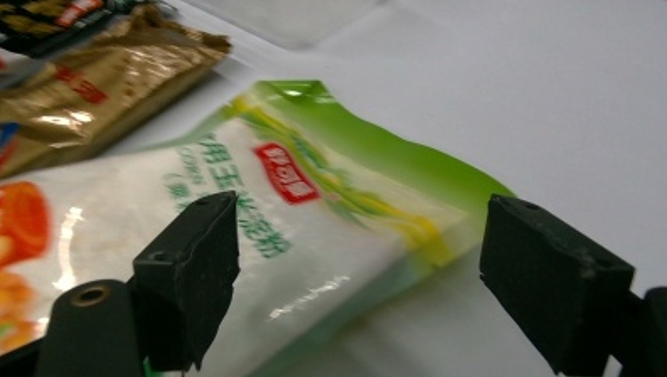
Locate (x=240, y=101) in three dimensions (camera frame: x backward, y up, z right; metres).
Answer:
(-0.203, 0.049, -0.052)

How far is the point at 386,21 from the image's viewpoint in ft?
0.954

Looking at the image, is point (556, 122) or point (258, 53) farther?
point (258, 53)

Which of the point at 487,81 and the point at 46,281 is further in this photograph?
the point at 487,81

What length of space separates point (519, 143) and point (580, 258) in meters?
0.146

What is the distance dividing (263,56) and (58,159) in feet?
0.478

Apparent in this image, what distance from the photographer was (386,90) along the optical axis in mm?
233

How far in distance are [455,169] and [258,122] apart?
0.103 meters

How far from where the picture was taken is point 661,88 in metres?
0.226

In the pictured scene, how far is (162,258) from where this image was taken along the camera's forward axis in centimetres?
6.5

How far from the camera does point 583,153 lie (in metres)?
0.192

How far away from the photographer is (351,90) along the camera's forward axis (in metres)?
0.235

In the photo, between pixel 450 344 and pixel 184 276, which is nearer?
pixel 184 276

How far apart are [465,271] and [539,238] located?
81 millimetres

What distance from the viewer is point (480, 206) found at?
0.171 metres

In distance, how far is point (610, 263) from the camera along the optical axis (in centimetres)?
6.6

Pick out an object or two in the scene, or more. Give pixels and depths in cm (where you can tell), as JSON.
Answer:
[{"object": "gold packet", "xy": [95, 86], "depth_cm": 20.5}, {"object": "green pouch", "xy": [305, 229]}]

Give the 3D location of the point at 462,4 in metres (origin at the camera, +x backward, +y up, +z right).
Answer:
(-0.308, 0.155, 0.108)
